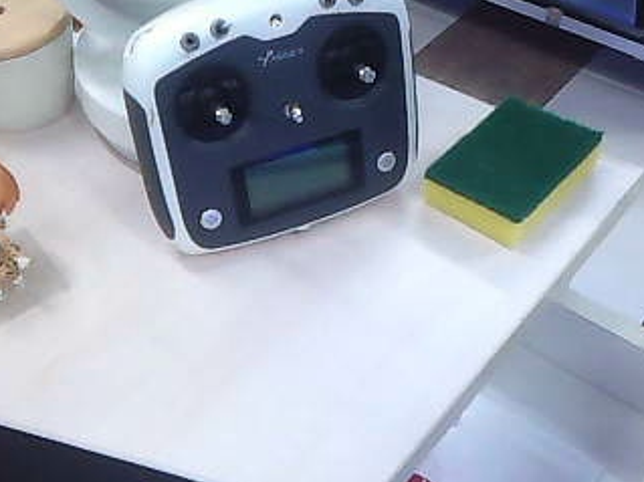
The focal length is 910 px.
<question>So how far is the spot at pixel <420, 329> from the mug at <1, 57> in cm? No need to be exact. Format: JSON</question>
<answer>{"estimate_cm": 34}</answer>
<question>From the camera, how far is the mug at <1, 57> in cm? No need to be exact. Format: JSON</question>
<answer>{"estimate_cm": 61}</answer>
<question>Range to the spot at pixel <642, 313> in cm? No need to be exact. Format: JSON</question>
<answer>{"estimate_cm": 156}</answer>
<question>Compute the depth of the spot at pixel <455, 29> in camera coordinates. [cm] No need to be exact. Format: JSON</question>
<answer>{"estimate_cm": 210}</answer>
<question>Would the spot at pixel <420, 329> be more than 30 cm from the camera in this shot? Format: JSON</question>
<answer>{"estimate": true}</answer>
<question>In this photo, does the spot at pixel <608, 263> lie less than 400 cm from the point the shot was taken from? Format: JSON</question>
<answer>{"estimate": true}</answer>
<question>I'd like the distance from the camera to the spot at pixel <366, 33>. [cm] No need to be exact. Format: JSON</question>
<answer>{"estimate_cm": 53}</answer>
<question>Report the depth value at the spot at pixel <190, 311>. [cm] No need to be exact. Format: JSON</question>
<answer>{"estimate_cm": 55}</answer>
